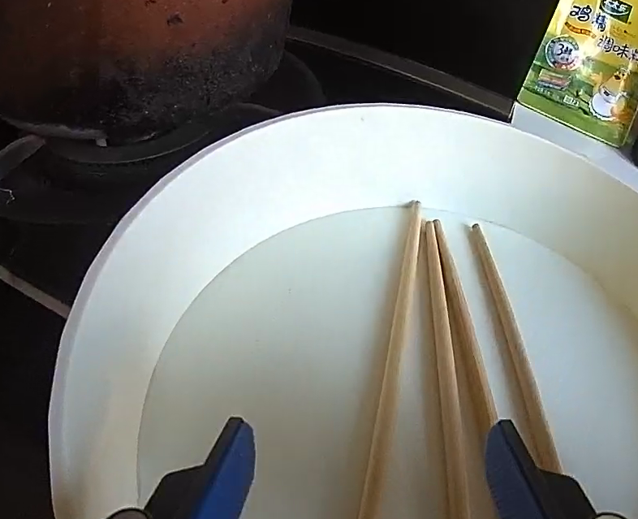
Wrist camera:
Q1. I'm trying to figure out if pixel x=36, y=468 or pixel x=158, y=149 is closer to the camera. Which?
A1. pixel x=36, y=468

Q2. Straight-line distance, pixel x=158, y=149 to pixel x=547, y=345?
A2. 21.6 centimetres

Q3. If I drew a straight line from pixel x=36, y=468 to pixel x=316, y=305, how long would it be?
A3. 13.7 centimetres

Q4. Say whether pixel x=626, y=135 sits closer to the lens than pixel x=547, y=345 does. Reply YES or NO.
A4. NO

